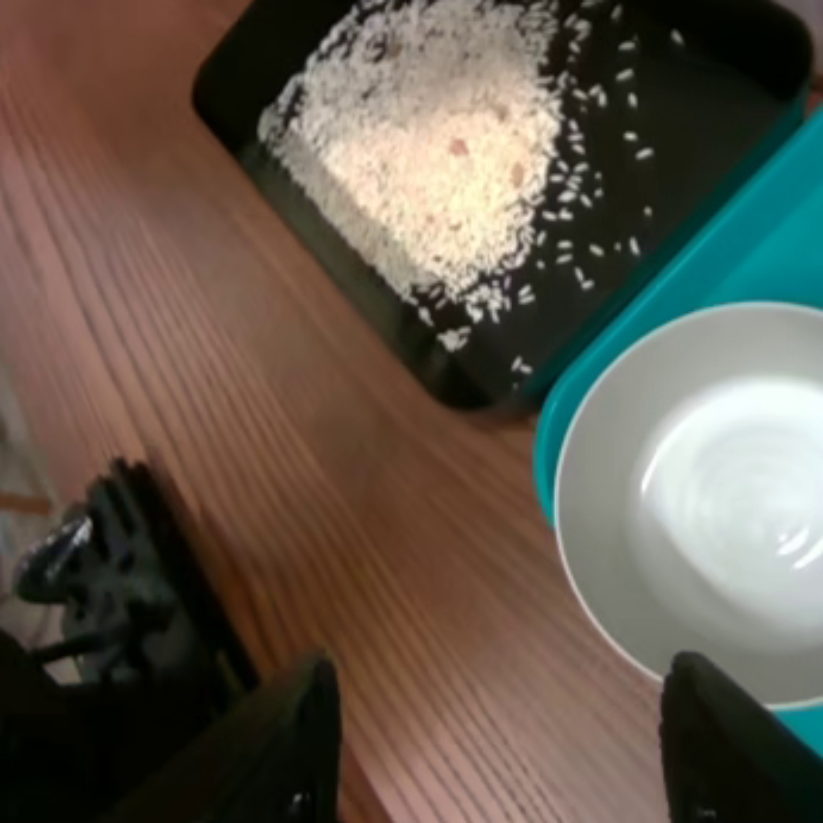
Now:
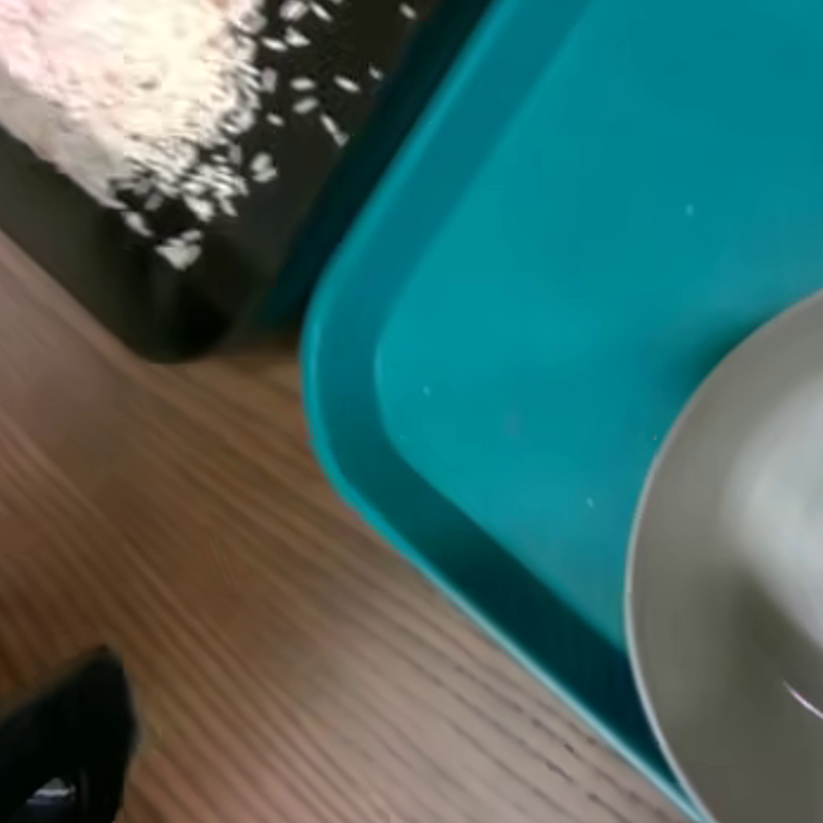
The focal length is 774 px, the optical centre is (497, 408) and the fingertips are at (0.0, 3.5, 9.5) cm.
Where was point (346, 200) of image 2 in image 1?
[593, 327]
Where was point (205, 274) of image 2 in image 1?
[468, 358]
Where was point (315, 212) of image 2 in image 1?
[576, 332]
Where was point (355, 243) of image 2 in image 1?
[590, 356]
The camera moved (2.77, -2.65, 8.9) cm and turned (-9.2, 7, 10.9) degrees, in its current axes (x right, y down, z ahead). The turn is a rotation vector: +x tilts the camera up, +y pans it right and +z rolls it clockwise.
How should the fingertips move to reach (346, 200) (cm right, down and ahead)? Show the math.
Same point in image 1: (593, 327)
Lens distortion: small
With the camera's turn undone = (593, 327) rotated by (9.2, -7, -10.9) degrees = (470, 191)
Shift in x = 470 - 346 = 124 px
Pixels from centre = 470 - 497 = -27 px
Depth = (focal length × move right - pixels from centre × move ahead) / shift = (774 × 2.77 - (-27) × 8.9) / 124 = (2143.98 - (-240.3)) / 124 = 2384.28 / 124 = 19.2 cm
Right of the camera = (x - centre x) × depth / focal length = (346 - 497) × 19.2 / 774 = -3.7 cm
Down from the camera = (y - centre y) × depth / focal length = (200 - 408) × 19.2 / 774 = -5.2 cm
Offset = (right, down, depth) - fingertips = (-3.7, -5.2, 19.2) - (0.0, 3.5, 9.5) = (-3.7, -8.7, 9.7) cm
Between the fingers? no
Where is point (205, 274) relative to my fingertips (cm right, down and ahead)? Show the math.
Same point in image 1: (468, 358)
Lens distortion: small
With the camera's turn undone = (468, 358) rotated by (9.2, -7, -10.9) degrees = (350, 246)
Shift in x = 350 - 205 = 145 px
Pixels from centre = 350 - 497 = -147 px
Depth = (focal length × move right - pixels from centre × move ahead) / shift = (774 × 2.77 - (-147) × 8.9) / 145 = (2143.98 - (-1308.3)) / 145 = 3452.28 / 145 = 23.8 cm
Right of the camera = (x - centre x) × depth / focal length = (205 - 497) × 23.8 / 774 = -9.0 cm
Down from the camera = (y - centre y) × depth / focal length = (274 - 408) × 23.8 / 774 = -4.1 cm
Offset = (right, down, depth) - fingertips = (-9.0, -4.1, 23.8) - (0.0, 3.5, 9.5) = (-9.0, -7.6, 14.3) cm
Between the fingers? no
